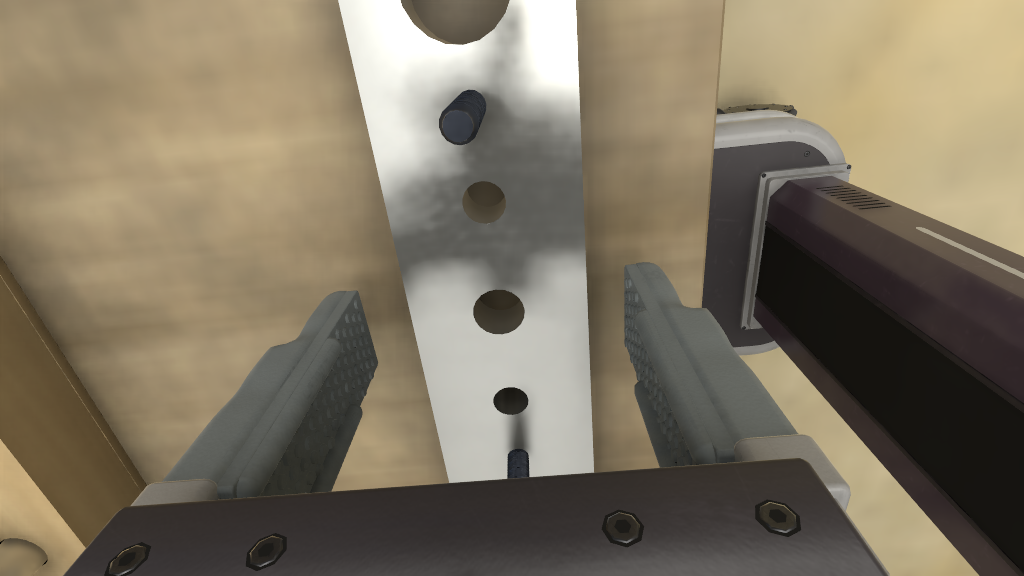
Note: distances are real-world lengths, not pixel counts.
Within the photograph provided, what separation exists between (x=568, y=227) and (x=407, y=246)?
0.048m

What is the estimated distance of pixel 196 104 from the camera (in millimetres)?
141

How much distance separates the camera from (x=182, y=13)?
130 millimetres

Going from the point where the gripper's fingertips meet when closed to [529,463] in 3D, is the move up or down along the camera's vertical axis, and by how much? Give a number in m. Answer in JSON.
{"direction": "down", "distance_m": 0.058}

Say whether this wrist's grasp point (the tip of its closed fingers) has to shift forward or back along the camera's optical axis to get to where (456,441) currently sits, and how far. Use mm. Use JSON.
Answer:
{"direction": "forward", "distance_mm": 25}

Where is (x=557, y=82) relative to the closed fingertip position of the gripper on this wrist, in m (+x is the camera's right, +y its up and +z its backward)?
(0.017, 0.061, 0.030)

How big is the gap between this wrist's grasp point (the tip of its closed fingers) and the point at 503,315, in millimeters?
15

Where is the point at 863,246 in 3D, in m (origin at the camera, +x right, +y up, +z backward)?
(0.376, 0.044, -0.518)

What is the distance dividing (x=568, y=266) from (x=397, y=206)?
0.174 feet

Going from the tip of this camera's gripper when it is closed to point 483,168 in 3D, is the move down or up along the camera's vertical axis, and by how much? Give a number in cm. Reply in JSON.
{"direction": "up", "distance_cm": 4.2}

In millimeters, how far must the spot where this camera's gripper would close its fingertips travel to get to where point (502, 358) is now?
17

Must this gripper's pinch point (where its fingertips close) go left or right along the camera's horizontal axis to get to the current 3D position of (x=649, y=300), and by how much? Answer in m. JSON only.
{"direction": "right", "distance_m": 0.041}

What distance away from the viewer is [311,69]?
0.447ft

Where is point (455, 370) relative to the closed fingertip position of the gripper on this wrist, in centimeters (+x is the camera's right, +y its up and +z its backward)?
(-1.4, -1.9, -1.1)

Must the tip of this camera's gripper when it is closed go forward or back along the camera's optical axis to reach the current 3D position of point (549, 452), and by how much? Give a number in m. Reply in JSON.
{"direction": "forward", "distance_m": 0.028}

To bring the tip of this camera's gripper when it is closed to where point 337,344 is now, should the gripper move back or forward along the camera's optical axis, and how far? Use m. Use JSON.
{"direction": "back", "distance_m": 0.029}

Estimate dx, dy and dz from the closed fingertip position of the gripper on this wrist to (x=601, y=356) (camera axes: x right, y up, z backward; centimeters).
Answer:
(3.9, -1.7, -2.7)

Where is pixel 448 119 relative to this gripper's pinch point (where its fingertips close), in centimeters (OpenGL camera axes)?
(-0.7, 4.2, 5.9)

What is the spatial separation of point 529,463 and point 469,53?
0.462 feet

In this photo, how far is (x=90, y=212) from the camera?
0.156 metres
